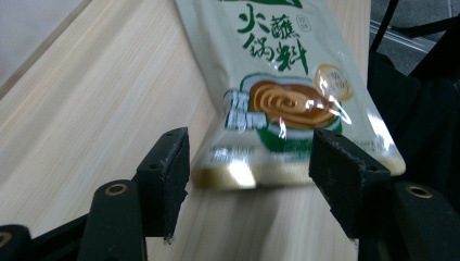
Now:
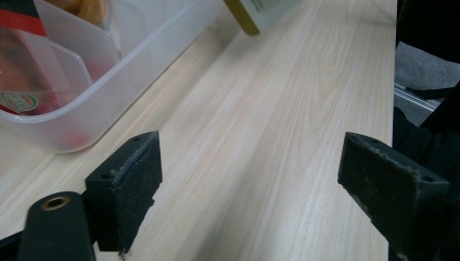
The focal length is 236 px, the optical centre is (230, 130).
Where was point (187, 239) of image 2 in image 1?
out of view
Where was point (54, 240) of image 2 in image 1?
on the gripper
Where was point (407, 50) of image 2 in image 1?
out of view
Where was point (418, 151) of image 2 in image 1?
[404, 106]
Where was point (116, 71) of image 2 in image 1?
out of view
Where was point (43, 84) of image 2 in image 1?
out of view
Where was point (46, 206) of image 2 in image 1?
on the gripper
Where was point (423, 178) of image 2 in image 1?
on the gripper
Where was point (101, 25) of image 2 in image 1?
out of view
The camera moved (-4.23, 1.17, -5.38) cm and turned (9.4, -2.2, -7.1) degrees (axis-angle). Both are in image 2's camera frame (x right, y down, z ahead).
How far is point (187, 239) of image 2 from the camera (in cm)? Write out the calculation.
In image 1: out of view, so can't triangulate
Depth ~ 13.9 cm
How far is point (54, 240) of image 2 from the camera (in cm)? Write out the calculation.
In image 1: it moves with the camera, so can't triangulate
Depth ~ 5.1 cm
